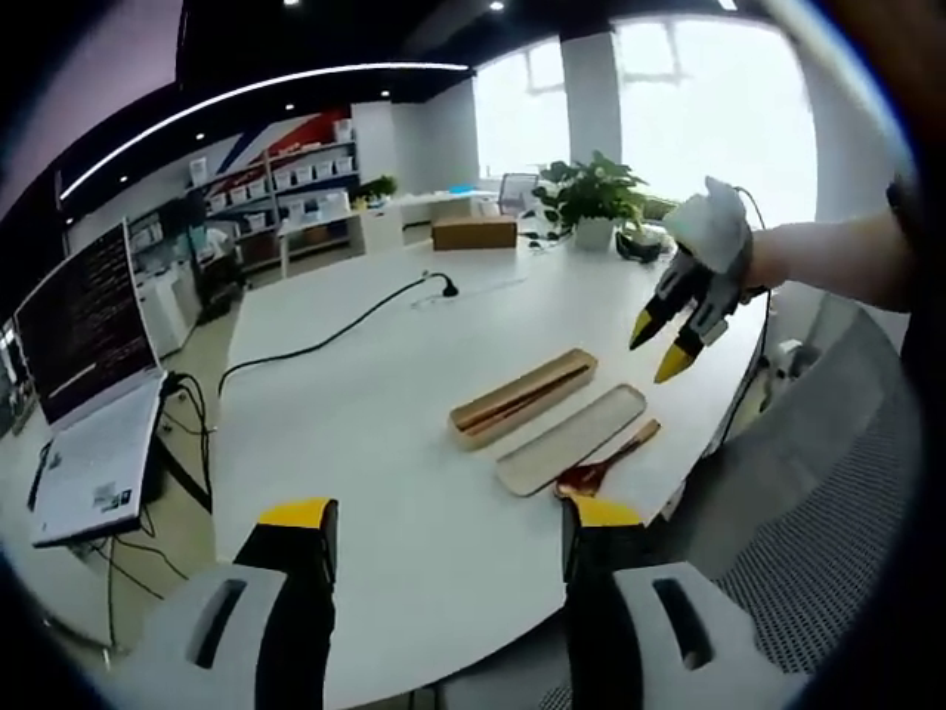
[INFO] the pale wooden case tray breadth: 5.2 cm.
[INFO] the cardboard box depth estimate: 99.3 cm.
[INFO] the potted plant z distance from camera: 86.8 cm.
[INFO] further back: the brown wooden spoon or the pale wooden case tray: The pale wooden case tray.
[INFO] the potted plant @ [591, 193] distance from the pale wooden case tray @ [521, 397]: 83.4 cm.
